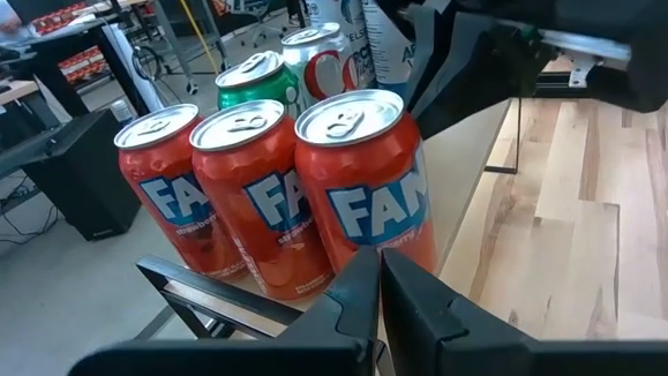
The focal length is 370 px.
Question: camera to pixel (31, 336) distance pls
Answer: 1705 millimetres

Question: distance camera pixel (509, 58)
Answer: 183 millimetres

Question: How much farther from the camera is pixel (30, 270) than pixel (584, 22)?
Answer: 1973 millimetres

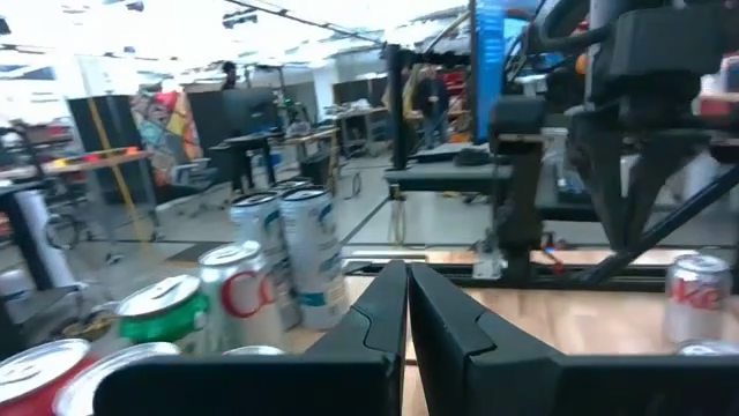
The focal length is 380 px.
Question: camera to pixel (475, 93) distance pls
Answer: 948 millimetres

Question: distance camera pixel (507, 28)
Answer: 1022 millimetres

